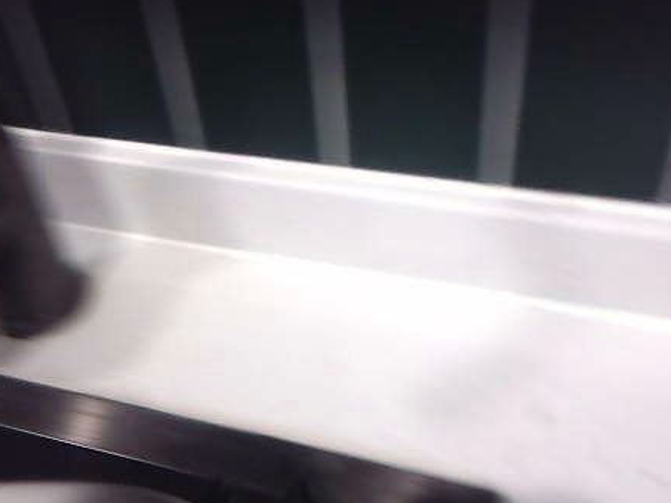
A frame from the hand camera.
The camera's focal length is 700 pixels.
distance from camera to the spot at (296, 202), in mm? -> 352mm.
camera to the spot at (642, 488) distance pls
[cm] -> 27.4cm.
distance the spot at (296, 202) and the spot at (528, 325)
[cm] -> 12.9cm.
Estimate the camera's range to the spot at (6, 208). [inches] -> 11.7in.
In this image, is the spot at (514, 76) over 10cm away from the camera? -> Yes.
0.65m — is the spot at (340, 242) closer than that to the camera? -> Yes.
